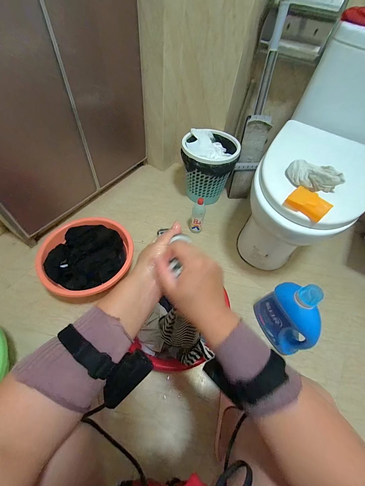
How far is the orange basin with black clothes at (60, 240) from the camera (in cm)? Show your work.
Edges: (35, 257), (133, 257)
Real span ≈ 39.9 cm
Apparent span = 133 - 35 = 98 px
Focal length ≈ 210 px
Depth = focal length · real span / apparent span = 210 · 39.9 / 98 = 85.5 cm
